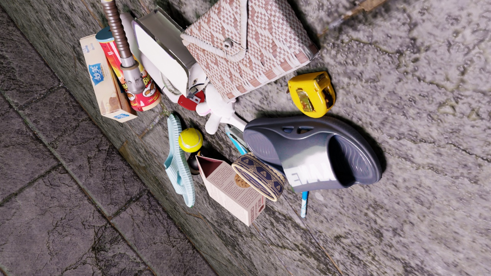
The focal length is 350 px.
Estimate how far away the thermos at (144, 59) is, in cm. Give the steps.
Edges: (120, 14), (176, 103)
True size parallel to the image plane ≈ 23.6 cm
Apparent size = √((176 - 120)² + (103 - 14)²) = 105 px
Distance from the camera = focal length × true size / apparent size = 350 × 23.6 / 105 = 78.7 cm
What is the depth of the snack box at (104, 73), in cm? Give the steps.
Edges: (81, 38), (125, 122)
True size parallel to the image plane ≈ 25.7 cm
Apparent size = √((125 - 81)² + (122 - 38)²) = 95 px
Distance from the camera = focal length × true size / apparent size = 350 × 25.7 / 95 = 94.7 cm
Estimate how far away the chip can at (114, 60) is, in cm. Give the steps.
Edges: (107, 26), (151, 108)
True size parallel to the image plane ≈ 23.9 cm
Apparent size = √((151 - 107)² + (108 - 26)²) = 93 px
Distance from the camera = focal length × true size / apparent size = 350 × 23.9 / 93 = 89.9 cm
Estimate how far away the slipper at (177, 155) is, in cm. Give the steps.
Edges: (171, 114), (190, 207)
True size parallel to the image plane ≈ 27.3 cm
Apparent size = √((190 - 171)² + (207 - 114)²) = 95 px
Distance from the camera = focal length × true size / apparent size = 350 × 27.3 / 95 = 100.6 cm
